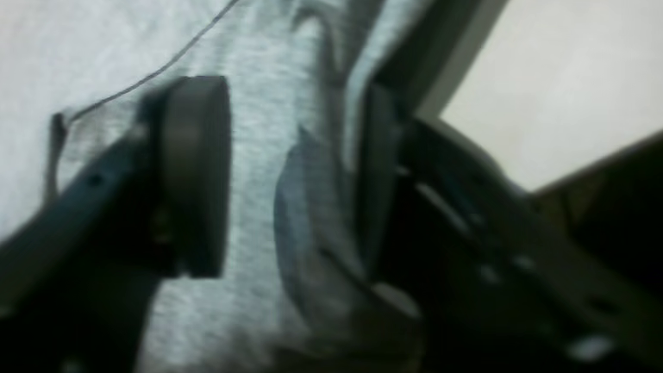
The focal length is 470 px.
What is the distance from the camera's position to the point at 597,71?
88 millimetres

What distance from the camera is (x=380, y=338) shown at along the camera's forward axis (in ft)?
0.329

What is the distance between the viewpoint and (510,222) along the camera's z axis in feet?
0.226

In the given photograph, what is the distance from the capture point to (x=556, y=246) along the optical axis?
0.065 metres

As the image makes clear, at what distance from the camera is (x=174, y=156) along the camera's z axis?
0.270 ft

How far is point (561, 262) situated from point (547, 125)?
0.040 meters

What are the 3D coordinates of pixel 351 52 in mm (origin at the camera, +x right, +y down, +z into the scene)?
(4, -31, 106)

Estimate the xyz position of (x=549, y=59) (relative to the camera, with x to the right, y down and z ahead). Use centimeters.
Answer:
(4.3, -2.5, 9.3)

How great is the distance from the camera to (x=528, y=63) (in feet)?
0.314

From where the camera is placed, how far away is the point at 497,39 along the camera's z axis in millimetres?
100

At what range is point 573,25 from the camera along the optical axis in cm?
9.1

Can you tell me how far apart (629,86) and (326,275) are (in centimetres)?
6.7

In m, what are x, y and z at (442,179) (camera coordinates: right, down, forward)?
(0.018, -0.001, 0.079)

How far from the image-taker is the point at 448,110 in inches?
4.07
